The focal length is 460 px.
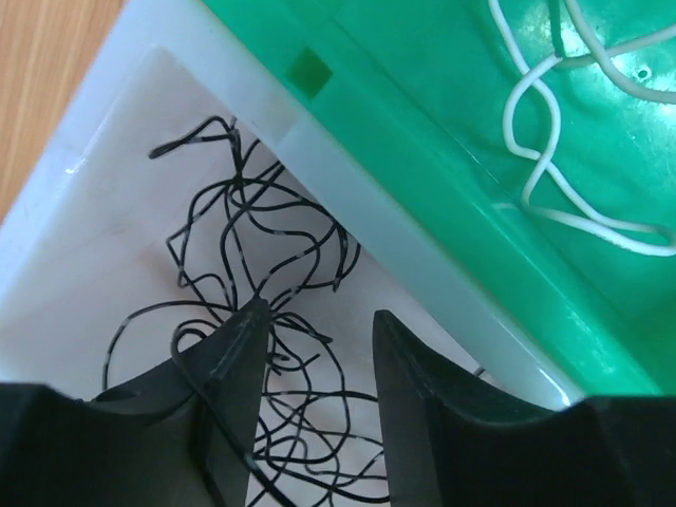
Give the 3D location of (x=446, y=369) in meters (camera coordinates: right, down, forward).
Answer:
(0.022, 0.024, 0.094)

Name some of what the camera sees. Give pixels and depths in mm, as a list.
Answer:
- white bin (47, 243): 109 mm

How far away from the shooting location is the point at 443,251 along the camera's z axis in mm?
82

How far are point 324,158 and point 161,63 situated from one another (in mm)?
38

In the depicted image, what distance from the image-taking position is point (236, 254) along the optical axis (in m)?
0.174

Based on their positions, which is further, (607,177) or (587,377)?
(607,177)

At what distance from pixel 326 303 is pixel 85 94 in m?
0.108

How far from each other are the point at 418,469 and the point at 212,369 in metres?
0.043

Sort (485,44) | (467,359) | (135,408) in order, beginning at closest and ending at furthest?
(135,408) → (485,44) → (467,359)

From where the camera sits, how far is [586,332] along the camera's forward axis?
0.267 ft

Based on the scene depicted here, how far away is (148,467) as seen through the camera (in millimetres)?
53

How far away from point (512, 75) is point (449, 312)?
0.289 ft

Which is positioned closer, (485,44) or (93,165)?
(93,165)

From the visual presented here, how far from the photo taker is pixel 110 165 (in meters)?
0.104

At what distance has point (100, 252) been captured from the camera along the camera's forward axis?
130 mm

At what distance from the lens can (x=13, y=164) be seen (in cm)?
19.2

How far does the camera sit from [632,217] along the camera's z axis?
143 millimetres

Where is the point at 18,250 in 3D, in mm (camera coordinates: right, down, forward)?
(-78, -1, 107)
